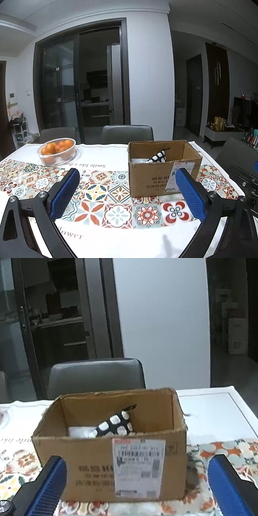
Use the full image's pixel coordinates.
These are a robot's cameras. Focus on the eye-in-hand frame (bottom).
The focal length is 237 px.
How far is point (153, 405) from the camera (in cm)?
45.6
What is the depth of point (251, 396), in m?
2.222
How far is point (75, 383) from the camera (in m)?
0.847
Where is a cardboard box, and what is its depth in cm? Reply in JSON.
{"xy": [110, 460], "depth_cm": 33.7}
